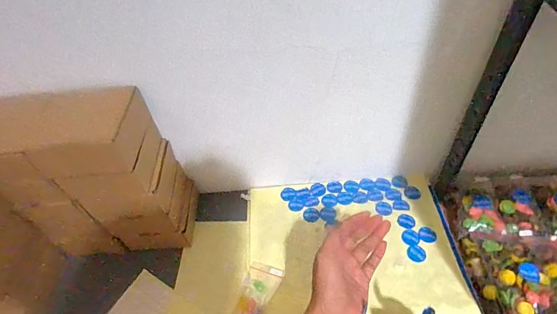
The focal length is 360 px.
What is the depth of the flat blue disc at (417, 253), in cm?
56.0
